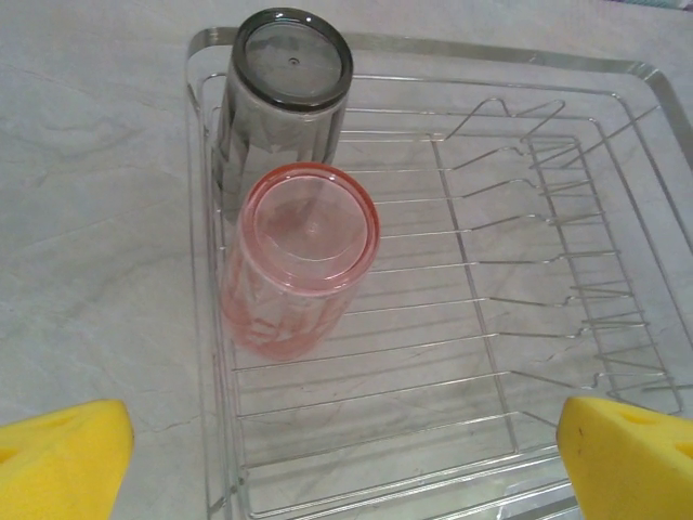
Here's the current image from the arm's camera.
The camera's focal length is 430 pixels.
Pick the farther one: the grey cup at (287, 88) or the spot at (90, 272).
spot at (90, 272)

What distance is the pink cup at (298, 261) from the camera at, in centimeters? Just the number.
17.4

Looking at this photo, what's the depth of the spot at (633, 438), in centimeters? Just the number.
7.1

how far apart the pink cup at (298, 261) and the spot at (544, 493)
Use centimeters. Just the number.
29.7

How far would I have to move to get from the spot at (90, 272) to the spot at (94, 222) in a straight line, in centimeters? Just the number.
3.9

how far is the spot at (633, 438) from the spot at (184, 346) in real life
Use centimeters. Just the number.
28.3

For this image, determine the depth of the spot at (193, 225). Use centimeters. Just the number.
33.5

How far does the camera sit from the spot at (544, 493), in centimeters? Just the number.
32.9

